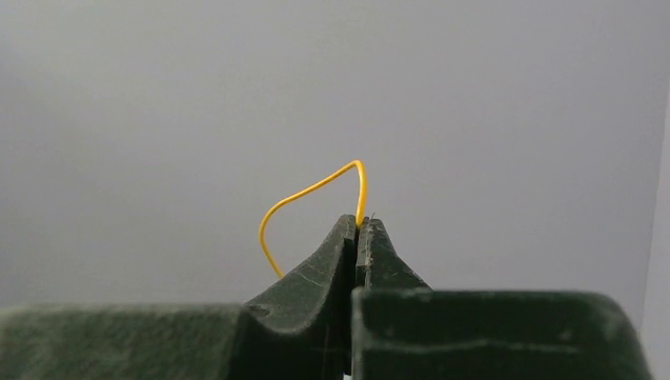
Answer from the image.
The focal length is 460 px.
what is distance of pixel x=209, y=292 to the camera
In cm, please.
Approx. 79.2 centimetres
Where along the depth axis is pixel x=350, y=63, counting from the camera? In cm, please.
Approx. 64.4 centimetres
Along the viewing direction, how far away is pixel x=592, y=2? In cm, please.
Approx. 55.0 centimetres
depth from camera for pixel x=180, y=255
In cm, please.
Approx. 78.7 centimetres
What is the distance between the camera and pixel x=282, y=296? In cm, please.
Approx. 8.4 centimetres
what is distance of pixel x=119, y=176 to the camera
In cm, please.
Approx. 77.2 centimetres
